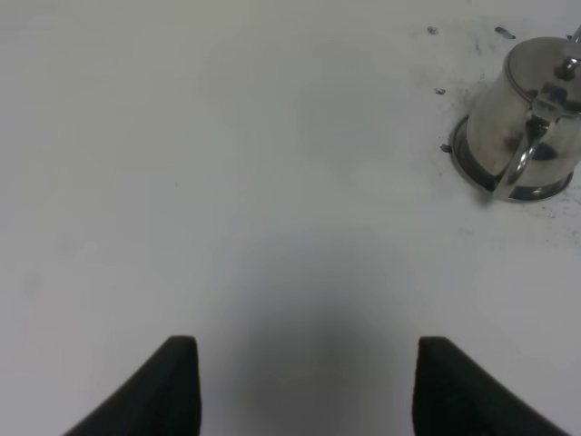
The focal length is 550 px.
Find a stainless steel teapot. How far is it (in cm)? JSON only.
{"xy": [517, 144], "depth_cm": 36.2}
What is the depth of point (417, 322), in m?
0.356
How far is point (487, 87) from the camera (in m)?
0.471
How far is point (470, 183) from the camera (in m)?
0.413
